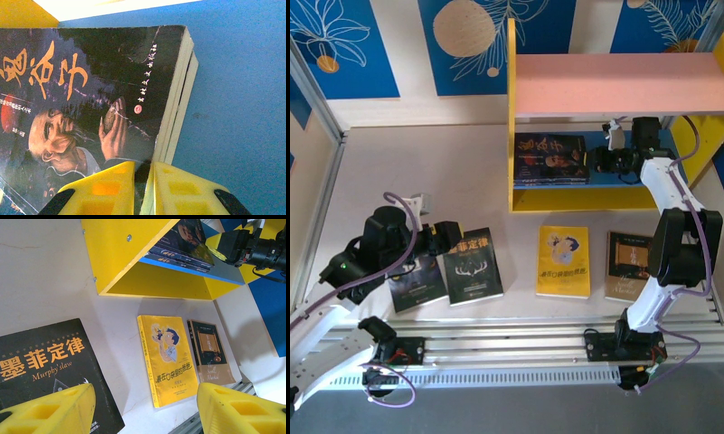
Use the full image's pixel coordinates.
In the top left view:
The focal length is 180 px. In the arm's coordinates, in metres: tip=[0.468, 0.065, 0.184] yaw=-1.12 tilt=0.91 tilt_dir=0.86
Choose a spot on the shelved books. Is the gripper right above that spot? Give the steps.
Shelved books: at (90, 81)
Spot straight below the gripper: (144, 170)
Offset right in the picture ≈ -0.038 m
Offset up in the picture ≈ 0.057 m
Picture right, in the arm's axes = (cos(yaw), sin(yaw)) = (cos(-1.12), sin(-1.12)) = (0.436, -0.900)
Picture up, in the arm's axes = (-sin(yaw), cos(yaw)) = (0.900, 0.436)
Move = offset right · picture right + offset up · picture up = -0.038 · (0.436, -0.900) + 0.057 · (0.900, 0.436) = (0.035, 0.059) m
Goal = tip + move = (0.468, 0.065) + (0.035, 0.059) = (0.503, 0.124) m
Length of the move = √(0.035² + 0.059²) = 0.069 m
Lined up (within 0.02 m)? 0.069 ≥ 0.02, so no
